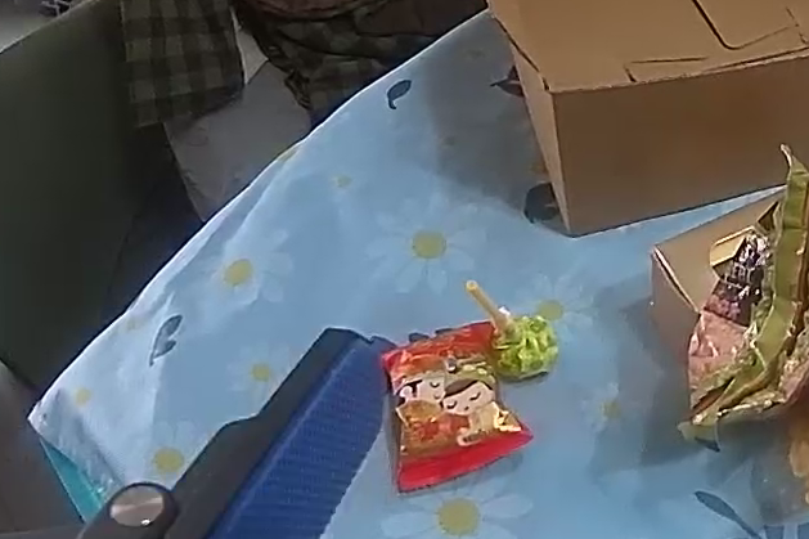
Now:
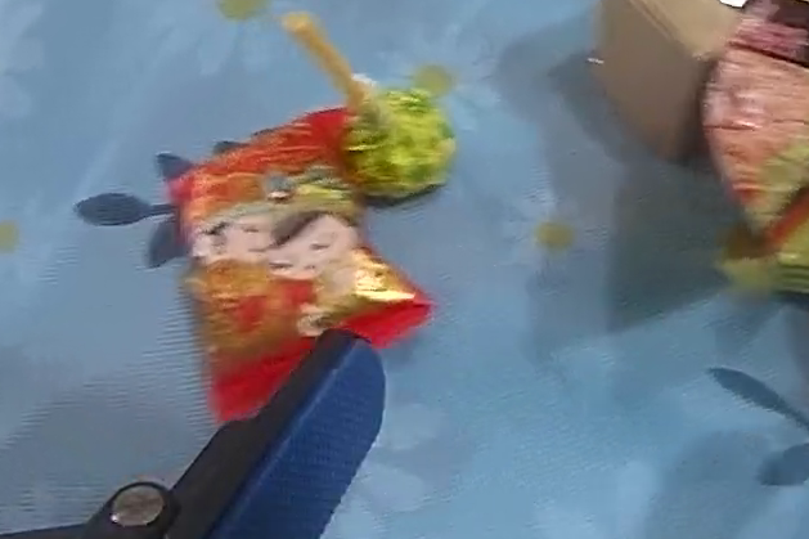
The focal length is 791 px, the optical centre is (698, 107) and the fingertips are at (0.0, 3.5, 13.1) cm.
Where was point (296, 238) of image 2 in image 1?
[459, 393]
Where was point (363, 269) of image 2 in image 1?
[495, 413]
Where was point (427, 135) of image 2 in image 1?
[541, 344]
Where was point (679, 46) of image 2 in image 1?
[688, 305]
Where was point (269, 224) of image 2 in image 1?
[444, 384]
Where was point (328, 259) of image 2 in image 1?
[476, 405]
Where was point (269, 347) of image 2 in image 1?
[437, 450]
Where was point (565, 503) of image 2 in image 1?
out of view
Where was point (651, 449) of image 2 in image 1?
[651, 532]
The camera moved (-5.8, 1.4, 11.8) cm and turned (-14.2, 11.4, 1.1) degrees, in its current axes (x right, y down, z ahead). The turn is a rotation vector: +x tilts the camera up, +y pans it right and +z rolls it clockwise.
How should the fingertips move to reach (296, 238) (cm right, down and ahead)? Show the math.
Same point in image 1: (459, 393)
Lens distortion: too large to triangulate
Depth ≈ 14.6 cm
Right of the camera ≈ -8.3 cm
Down from the camera ≈ 2.7 cm
Offset = (right, down, depth) − fingertips = (-8.3, 2.7, 14.6) − (0.0, 3.5, 13.1) = (-8.3, -0.8, 1.5) cm
Between the fingers? no
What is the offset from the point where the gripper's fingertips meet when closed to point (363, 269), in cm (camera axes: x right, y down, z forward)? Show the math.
Same point in image 1: (495, 413)
Lens distortion: too large to triangulate
Depth ≈ 14.6 cm
Right of the camera ≈ -6.7 cm
Down from the camera ≈ 3.2 cm
Offset = (right, down, depth) − fingertips = (-6.7, 3.2, 14.6) − (0.0, 3.5, 13.1) = (-6.7, -0.3, 1.5) cm
Between the fingers? no
